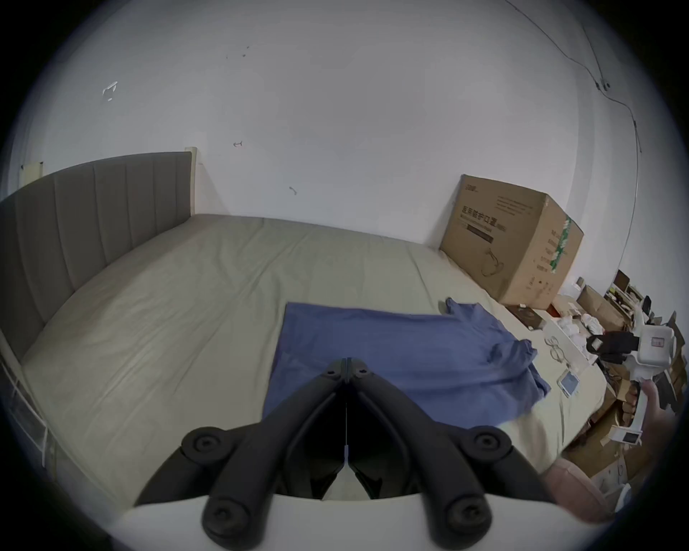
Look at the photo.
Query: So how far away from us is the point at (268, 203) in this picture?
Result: Close to 39.3 in.
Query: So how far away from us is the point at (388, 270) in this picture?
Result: Close to 28.5 in.
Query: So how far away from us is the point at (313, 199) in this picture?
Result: Close to 40.1 in.
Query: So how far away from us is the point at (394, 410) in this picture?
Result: Close to 2.5 in.
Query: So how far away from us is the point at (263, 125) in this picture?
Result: Close to 31.2 in.
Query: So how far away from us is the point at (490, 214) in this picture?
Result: Close to 31.1 in.
